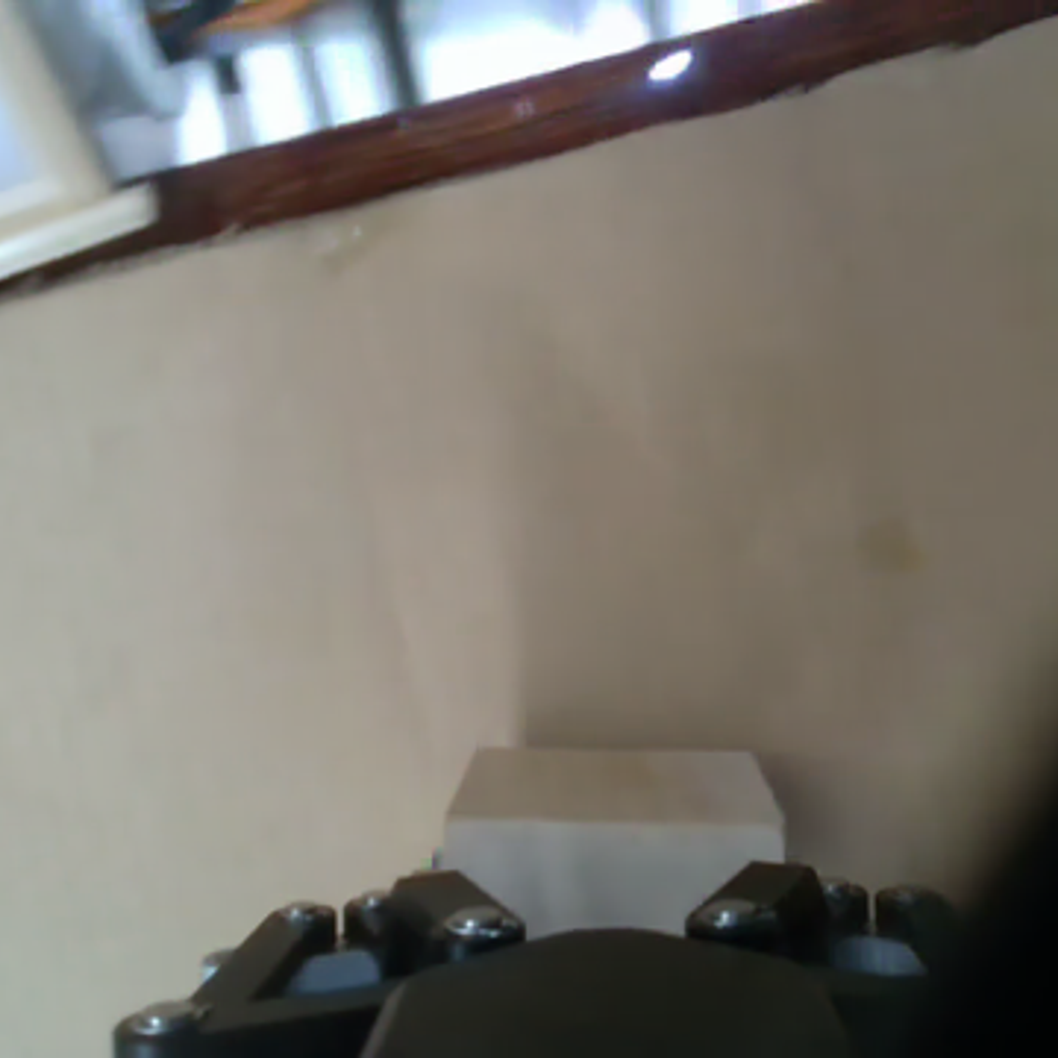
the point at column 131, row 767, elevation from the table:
0.0 centimetres
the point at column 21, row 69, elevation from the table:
2.2 centimetres
